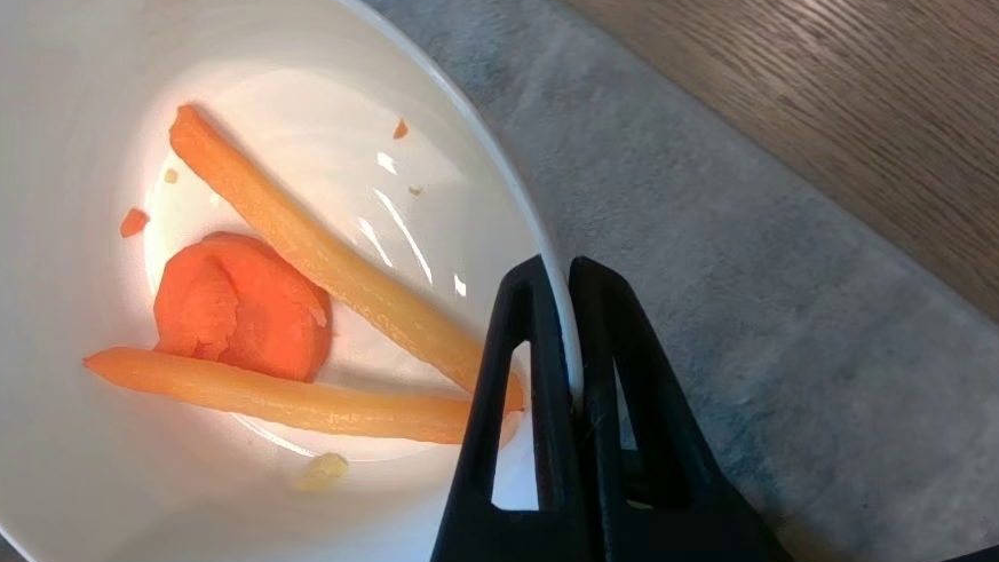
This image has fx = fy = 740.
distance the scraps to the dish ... 0.044 m
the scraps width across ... 0.026 m
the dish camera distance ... 0.137 m
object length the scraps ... 0.037 m
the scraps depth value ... 0.150 m
